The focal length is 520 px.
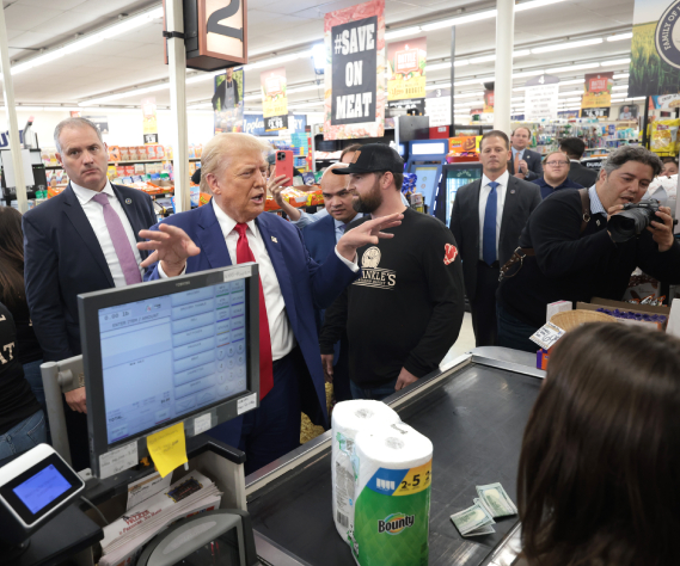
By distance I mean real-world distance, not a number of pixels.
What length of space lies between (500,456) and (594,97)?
17033 millimetres

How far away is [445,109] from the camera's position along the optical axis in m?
18.7

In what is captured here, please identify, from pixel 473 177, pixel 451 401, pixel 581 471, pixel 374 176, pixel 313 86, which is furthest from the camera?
pixel 313 86

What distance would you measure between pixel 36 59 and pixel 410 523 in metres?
14.1

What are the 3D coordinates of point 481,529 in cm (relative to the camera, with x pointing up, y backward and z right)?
(-55, -116, 31)

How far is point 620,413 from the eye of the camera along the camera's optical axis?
636 mm

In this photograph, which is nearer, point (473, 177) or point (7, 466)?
point (7, 466)

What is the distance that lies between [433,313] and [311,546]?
1.19 m

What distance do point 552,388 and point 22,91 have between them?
20.8 meters

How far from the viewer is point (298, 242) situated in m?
2.02

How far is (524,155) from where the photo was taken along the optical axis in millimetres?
7189

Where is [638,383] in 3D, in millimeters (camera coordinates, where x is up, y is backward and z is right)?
(-123, -638, 364)

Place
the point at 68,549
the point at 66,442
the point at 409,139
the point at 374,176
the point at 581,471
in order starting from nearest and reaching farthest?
1. the point at 581,471
2. the point at 68,549
3. the point at 66,442
4. the point at 374,176
5. the point at 409,139

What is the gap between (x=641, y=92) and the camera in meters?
3.70

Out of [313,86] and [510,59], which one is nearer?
[510,59]

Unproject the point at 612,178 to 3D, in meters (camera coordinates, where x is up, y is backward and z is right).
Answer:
(0.47, -2.34, 1.22)

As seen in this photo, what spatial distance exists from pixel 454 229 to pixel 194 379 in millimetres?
3431

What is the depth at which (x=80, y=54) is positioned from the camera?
11891 mm

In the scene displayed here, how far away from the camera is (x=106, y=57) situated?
491 inches

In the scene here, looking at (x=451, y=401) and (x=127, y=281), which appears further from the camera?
(x=127, y=281)

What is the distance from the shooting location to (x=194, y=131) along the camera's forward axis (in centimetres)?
2769

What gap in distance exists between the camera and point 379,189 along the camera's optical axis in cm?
229

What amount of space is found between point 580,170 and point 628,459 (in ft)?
20.1
